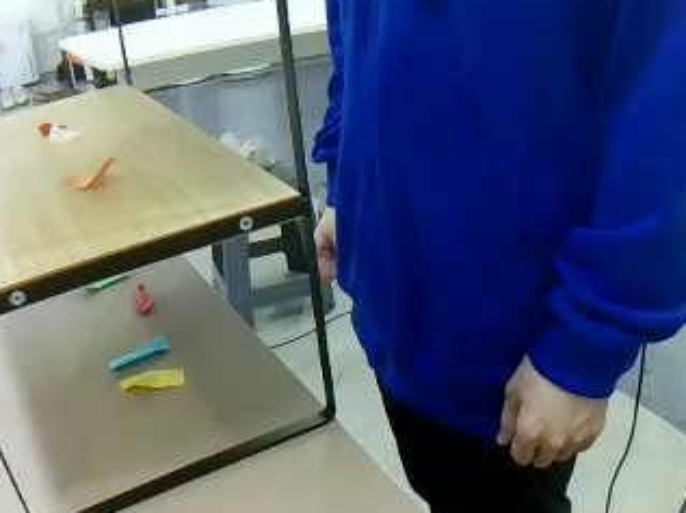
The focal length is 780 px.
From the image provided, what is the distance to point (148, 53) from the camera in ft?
5.938

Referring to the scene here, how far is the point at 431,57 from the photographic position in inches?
20.40

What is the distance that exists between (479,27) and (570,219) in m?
0.147

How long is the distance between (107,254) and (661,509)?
55.16 inches

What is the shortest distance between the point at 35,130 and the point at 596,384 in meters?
0.503

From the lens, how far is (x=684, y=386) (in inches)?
72.86

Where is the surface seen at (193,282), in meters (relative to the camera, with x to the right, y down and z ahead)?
(-0.139, 0.023, 0.713)

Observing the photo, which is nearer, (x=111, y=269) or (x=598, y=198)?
(x=111, y=269)

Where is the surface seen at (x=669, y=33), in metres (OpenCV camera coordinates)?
(0.191, -0.137, 0.423)

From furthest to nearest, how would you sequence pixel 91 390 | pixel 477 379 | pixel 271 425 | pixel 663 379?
pixel 663 379 → pixel 477 379 → pixel 91 390 → pixel 271 425

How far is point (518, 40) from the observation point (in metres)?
0.474

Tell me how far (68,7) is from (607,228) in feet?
18.963

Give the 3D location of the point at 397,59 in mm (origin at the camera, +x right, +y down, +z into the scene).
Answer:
(37, -138, 533)

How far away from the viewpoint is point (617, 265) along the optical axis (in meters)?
0.484

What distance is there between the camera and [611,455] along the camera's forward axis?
1.600 m

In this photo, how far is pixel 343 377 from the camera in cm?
206.3

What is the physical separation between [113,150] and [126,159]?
0.093 feet

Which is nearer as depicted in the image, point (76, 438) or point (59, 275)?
point (59, 275)

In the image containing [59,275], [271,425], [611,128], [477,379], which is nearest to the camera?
[59,275]

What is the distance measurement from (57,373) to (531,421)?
0.371 m

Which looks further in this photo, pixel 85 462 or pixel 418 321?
pixel 418 321

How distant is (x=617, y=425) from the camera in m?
1.694

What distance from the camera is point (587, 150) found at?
0.502 m
